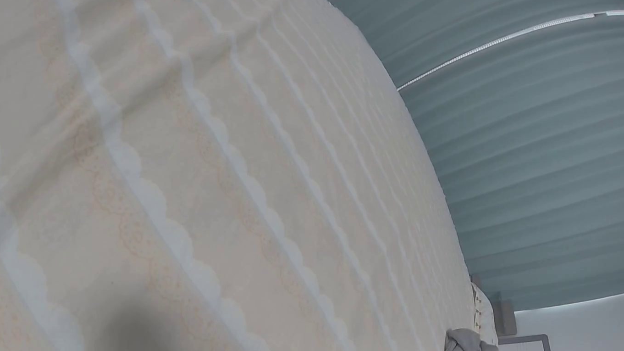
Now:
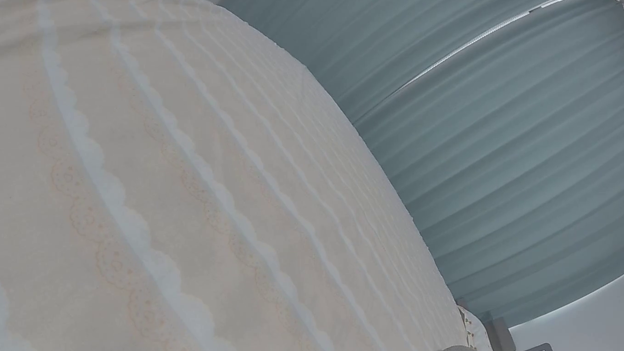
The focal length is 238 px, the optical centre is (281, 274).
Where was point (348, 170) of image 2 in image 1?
[401, 167]
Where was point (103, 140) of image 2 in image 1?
[278, 208]
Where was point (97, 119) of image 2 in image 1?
[268, 185]
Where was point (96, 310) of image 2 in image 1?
[306, 338]
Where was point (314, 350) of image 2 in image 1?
[383, 338]
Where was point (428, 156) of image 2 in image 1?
[468, 135]
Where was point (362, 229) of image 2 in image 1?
[411, 232]
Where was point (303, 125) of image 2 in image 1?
[372, 127]
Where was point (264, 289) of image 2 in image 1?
[365, 305]
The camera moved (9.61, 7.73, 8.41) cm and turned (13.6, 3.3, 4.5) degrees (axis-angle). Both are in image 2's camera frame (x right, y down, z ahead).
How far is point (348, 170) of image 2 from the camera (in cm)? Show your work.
Same point in image 1: (401, 167)
Lens distortion: too large to triangulate
Depth ≈ 48.5 cm
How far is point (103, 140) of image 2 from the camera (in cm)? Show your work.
Same point in image 1: (278, 208)
Lens distortion: too large to triangulate
Depth ≈ 11.6 cm
